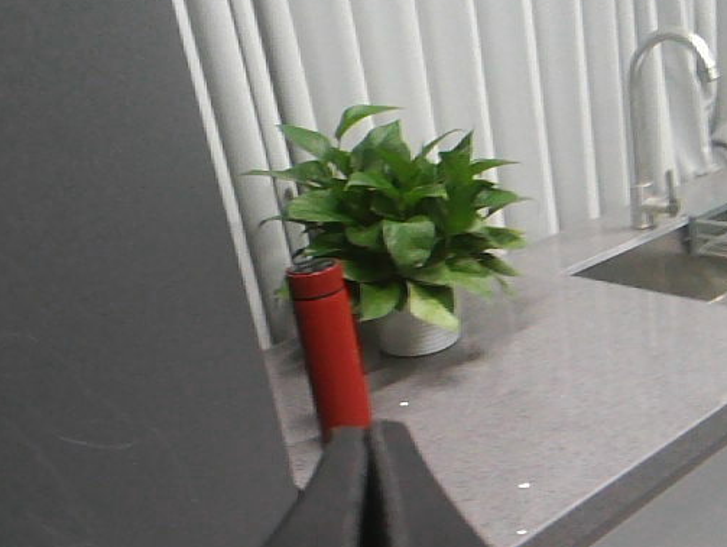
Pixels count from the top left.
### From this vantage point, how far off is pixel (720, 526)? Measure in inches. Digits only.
33.2

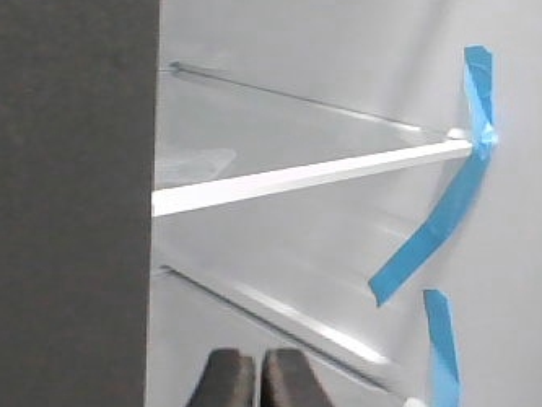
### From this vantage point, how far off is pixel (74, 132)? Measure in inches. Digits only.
7.1

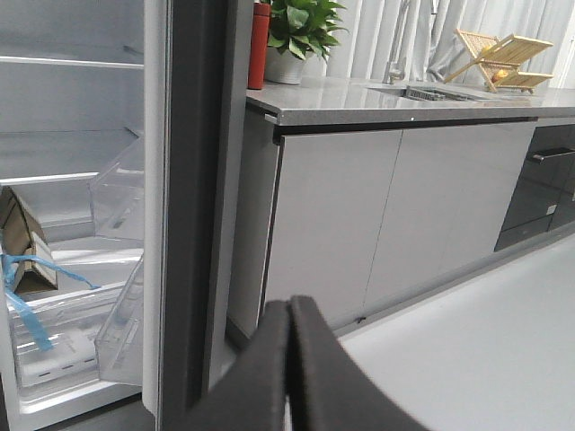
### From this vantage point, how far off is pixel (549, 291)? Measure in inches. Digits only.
83.9

